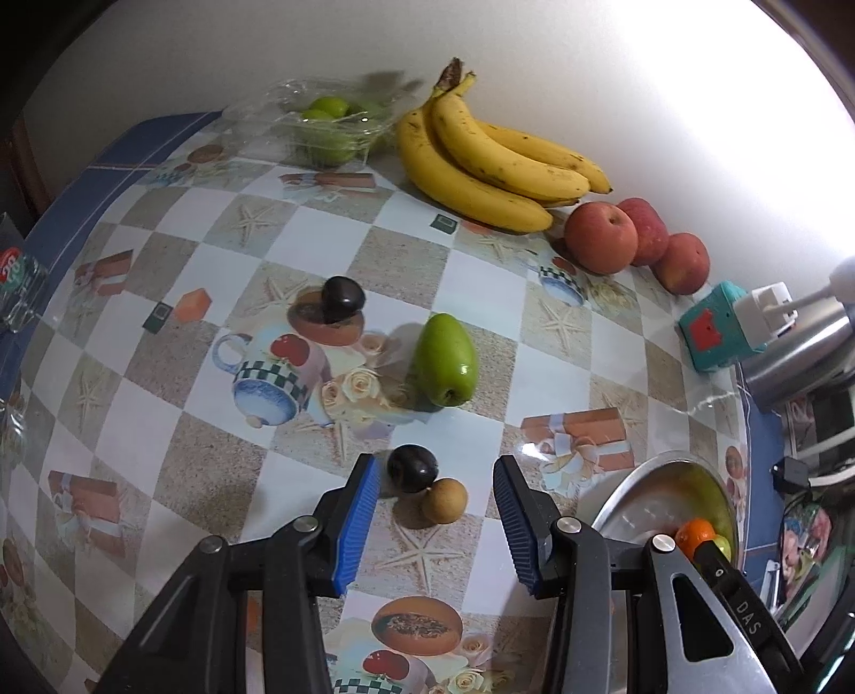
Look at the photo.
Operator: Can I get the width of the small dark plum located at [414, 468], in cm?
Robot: 2.6 cm.
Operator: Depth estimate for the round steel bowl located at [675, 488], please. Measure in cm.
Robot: 20.9 cm.
